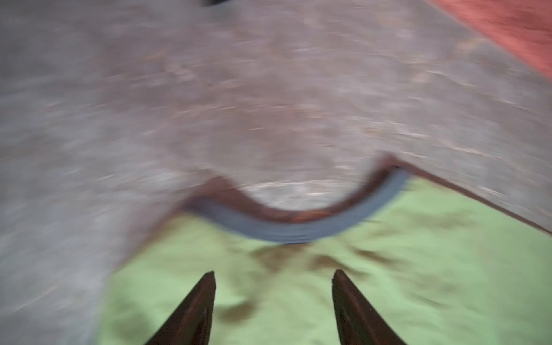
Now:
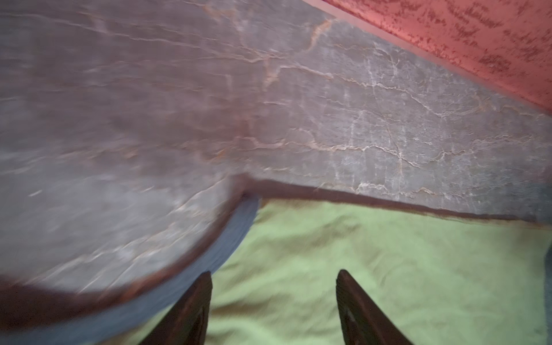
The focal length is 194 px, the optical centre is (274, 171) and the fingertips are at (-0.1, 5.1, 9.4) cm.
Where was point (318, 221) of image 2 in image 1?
[448, 206]
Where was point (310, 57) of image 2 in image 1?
[454, 68]
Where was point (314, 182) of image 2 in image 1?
[442, 174]
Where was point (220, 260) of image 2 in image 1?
[369, 212]
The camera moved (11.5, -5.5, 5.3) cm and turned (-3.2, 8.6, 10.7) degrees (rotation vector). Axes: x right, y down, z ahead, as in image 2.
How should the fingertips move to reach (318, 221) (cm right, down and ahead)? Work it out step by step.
Same point in image 1: (448, 206)
Lens distortion: small
With the camera's turn undone = (448, 206) rotated by (3.2, -8.6, -10.7) degrees = (403, 165)
Shift in x = 403 - 318 = 85 px
Pixels from centre = 403 - 274 = 129 px
Depth = (focal length * move right - pixels from centre * move ahead) / shift = (194 * 11.5 - 129 * 5.3) / 85 = (2231 - 683.7) / 85 = 1547.3 / 85 = 18.2 cm
Right of the camera: about 4.2 cm
Down from the camera: about 4.4 cm
Offset = (right, down, depth) - fingertips = (4.2, 4.4, 18.2) - (-0.1, 5.1, 9.4) = (4.3, -0.7, 8.8) cm
Is that point where the fingertips would close? no
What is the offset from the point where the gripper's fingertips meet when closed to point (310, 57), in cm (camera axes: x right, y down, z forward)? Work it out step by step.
Same point in image 1: (454, 68)
Lens distortion: small
With the camera's turn undone = (454, 68) rotated by (3.2, -8.6, -10.7) degrees = (391, 39)
Shift in x = 391 - 310 = 81 px
Pixels from centre = 391 - 274 = 117 px
Depth = (focal length * move right - pixels from centre * move ahead) / shift = (194 * 11.5 - 117 * 5.3) / 81 = (2231 - 620.1) / 81 = 1610.9 / 81 = 19.9 cm
Right of the camera: about 3.8 cm
Down from the camera: about -10.9 cm
Offset = (right, down, depth) - fingertips = (3.8, -10.9, 19.9) - (-0.1, 5.1, 9.4) = (3.9, -16.0, 10.5) cm
Is that point where the fingertips would close? no
